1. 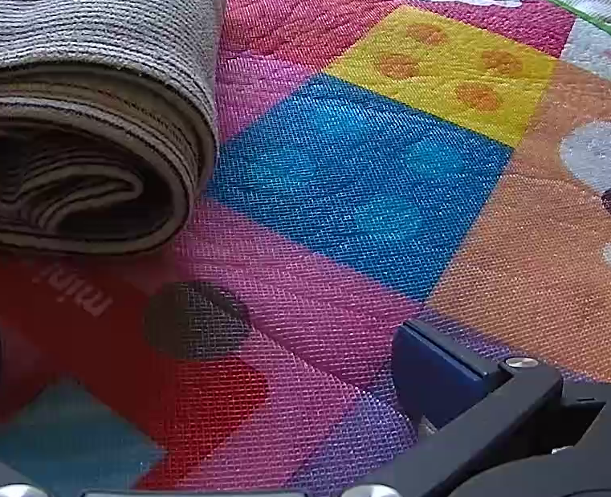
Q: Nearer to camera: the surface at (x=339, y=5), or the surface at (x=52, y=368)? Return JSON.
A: {"value": "surface at (x=52, y=368)"}
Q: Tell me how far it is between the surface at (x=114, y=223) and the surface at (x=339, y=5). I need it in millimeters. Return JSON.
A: {"value_mm": 222}
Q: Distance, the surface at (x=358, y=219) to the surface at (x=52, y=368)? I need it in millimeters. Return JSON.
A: {"value_mm": 107}
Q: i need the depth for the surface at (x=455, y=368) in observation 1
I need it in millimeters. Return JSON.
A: {"value_mm": 108}
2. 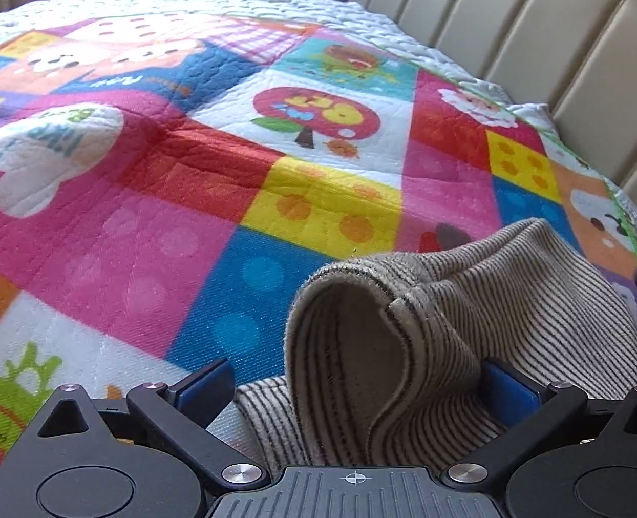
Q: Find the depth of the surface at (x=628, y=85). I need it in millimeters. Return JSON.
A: {"value_mm": 411}
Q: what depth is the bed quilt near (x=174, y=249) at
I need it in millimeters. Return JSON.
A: {"value_mm": 209}
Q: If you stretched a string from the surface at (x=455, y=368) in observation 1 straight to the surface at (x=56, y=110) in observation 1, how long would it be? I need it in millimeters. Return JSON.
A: {"value_mm": 110}
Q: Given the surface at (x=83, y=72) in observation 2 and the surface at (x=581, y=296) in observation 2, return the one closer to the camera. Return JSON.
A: {"value": "surface at (x=581, y=296) in observation 2"}
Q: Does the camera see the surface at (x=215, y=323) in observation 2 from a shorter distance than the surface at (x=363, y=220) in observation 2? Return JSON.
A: {"value": true}
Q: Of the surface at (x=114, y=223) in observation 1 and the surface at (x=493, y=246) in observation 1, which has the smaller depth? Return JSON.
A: {"value": "surface at (x=114, y=223) in observation 1"}
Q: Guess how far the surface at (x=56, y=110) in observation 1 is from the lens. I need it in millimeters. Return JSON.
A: {"value_mm": 138}
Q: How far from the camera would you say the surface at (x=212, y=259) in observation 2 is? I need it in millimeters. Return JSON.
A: {"value_mm": 210}
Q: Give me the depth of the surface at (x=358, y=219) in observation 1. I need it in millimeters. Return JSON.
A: {"value_mm": 198}
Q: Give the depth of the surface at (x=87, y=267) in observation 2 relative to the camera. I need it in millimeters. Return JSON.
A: {"value_mm": 185}
